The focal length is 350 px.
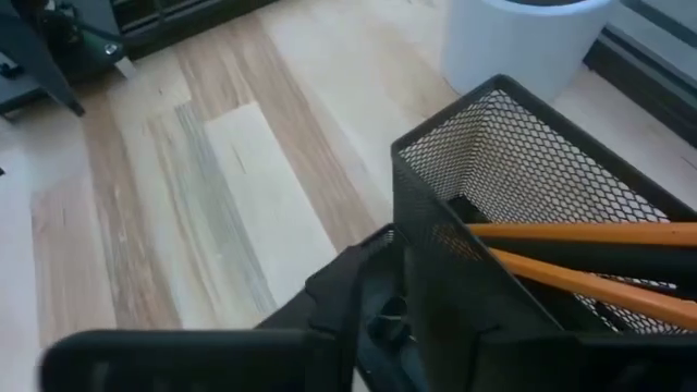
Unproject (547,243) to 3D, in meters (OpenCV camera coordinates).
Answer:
(0.069, 0.016, 0.122)

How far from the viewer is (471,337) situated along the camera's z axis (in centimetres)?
6.1

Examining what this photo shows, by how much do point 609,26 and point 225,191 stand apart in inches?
11.52

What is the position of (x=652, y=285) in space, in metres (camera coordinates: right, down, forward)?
(0.086, 0.025, 0.099)

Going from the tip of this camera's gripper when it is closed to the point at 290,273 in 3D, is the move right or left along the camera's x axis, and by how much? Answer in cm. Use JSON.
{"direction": "left", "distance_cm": 4.5}

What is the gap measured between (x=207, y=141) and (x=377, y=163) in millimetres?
127

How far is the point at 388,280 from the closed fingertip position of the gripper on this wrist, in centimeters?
9.2

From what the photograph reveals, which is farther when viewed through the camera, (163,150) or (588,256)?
(163,150)

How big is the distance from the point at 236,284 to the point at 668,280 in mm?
191

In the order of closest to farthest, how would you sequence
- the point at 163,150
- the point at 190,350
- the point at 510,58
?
the point at 190,350
the point at 510,58
the point at 163,150

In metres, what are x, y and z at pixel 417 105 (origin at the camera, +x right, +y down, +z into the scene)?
(0.050, -0.068, 0.257)

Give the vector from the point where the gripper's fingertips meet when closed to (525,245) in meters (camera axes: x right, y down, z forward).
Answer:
(0.053, -0.001, 0.018)

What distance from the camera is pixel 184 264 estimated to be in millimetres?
216

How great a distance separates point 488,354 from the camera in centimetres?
5.5

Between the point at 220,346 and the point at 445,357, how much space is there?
0.174ft

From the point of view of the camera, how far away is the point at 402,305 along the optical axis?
18.9 cm

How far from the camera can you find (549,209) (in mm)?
153

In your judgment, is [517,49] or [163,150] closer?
[517,49]

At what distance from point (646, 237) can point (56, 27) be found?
15.65 inches

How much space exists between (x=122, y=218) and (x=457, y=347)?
0.243m

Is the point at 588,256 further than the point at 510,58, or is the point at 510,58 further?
the point at 510,58

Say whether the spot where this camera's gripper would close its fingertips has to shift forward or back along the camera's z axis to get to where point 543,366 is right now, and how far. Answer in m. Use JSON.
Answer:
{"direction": "back", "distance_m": 0.067}

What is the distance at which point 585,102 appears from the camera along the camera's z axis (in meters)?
0.243

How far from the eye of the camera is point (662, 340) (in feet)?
0.116

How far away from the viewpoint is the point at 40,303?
0.214 meters

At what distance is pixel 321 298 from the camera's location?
0.230 ft

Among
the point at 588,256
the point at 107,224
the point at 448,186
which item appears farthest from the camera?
the point at 107,224
